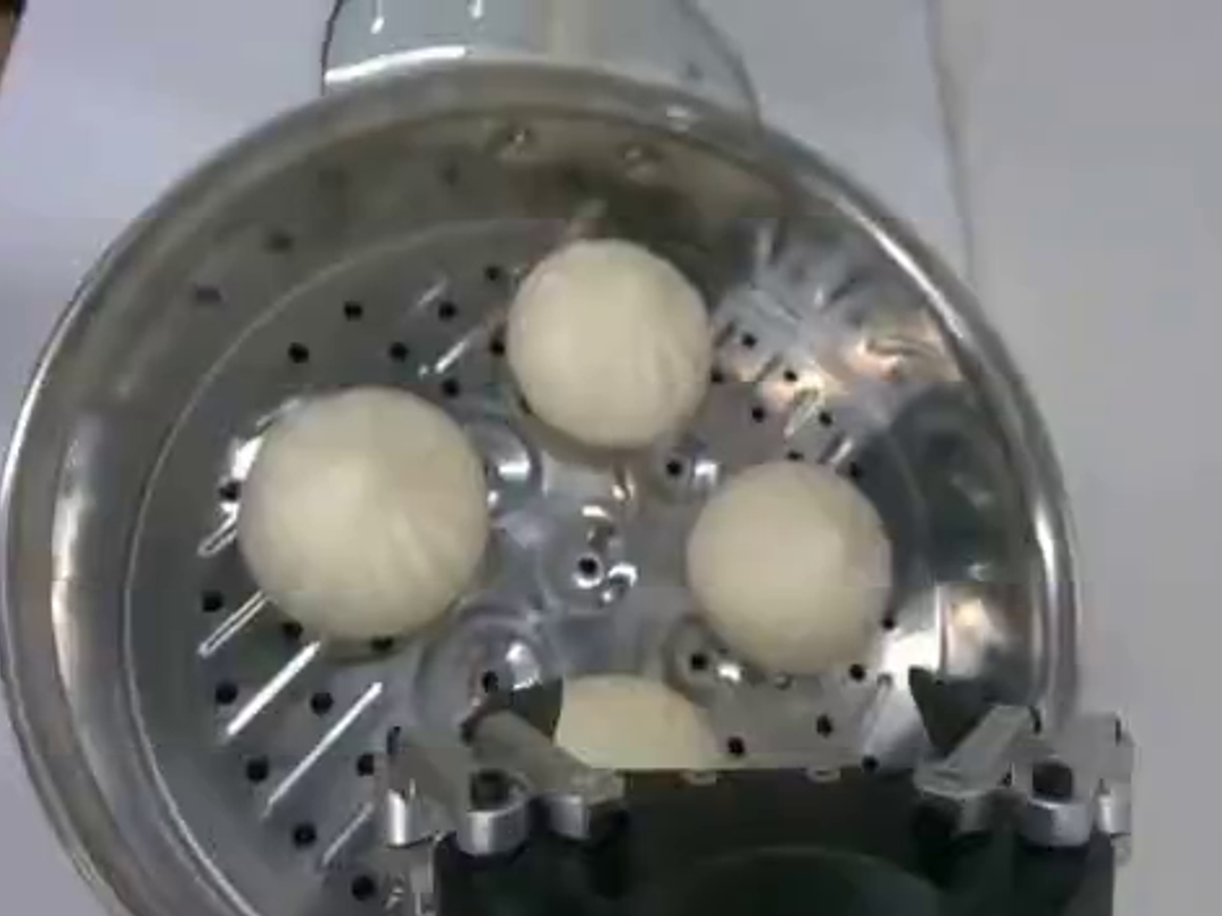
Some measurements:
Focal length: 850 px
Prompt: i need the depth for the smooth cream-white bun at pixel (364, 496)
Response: 23.8cm

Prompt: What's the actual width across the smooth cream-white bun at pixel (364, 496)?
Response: 7.1cm

